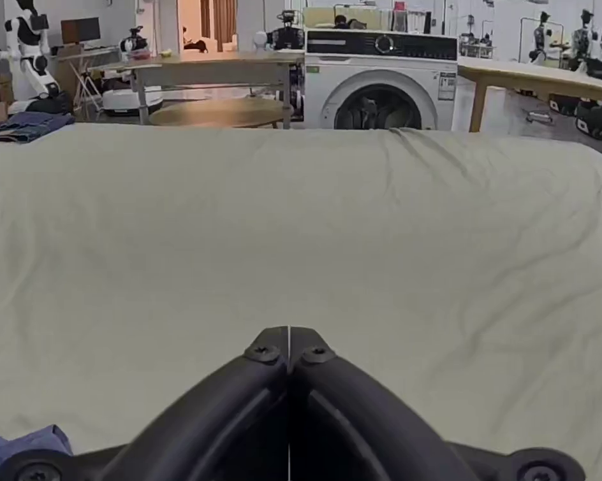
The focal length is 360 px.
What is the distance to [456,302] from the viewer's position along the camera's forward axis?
0.36m

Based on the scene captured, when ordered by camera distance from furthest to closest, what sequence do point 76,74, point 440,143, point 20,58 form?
point 76,74, point 20,58, point 440,143

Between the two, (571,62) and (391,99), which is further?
(571,62)

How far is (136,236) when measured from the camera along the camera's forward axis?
45.9 cm

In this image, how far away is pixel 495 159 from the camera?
72.7 centimetres

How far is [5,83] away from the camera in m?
3.32

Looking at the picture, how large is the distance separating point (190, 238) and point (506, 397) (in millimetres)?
397

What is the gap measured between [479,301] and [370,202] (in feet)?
0.82

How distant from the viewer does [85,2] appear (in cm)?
421.6

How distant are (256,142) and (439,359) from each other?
0.68m

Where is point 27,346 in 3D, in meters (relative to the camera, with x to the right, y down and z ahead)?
(-0.259, 0.116, 0.280)

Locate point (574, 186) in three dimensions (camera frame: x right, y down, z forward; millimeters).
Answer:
(560, -82, 602)

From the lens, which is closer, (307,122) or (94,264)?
(94,264)

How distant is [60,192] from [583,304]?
31.89 inches

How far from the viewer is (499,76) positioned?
1.13 m

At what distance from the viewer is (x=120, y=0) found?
14.796 ft

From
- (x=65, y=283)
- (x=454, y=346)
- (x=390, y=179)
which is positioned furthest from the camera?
(x=390, y=179)

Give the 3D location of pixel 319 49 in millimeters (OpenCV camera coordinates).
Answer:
(74, -687, 1185)

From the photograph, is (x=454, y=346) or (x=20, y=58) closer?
(x=454, y=346)

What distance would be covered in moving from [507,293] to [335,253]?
207 mm

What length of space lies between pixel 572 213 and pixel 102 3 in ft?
22.03

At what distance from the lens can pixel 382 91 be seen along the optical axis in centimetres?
126.4

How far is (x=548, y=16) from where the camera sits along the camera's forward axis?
4421 millimetres
